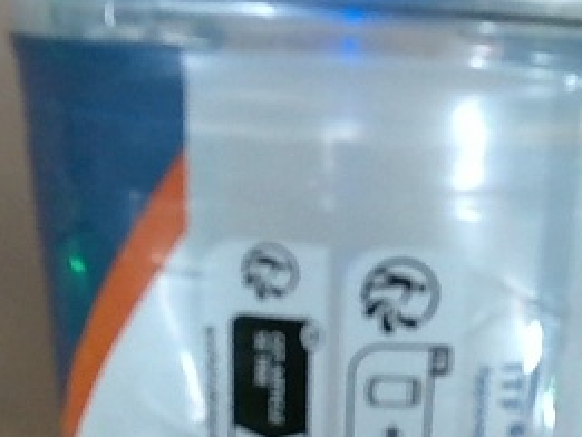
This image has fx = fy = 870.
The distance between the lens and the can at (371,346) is 3 inches.
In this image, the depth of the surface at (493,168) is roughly 3 inches.
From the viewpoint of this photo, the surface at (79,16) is 4 inches away.
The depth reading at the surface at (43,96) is 4 inches.
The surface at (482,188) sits 3 inches from the camera.
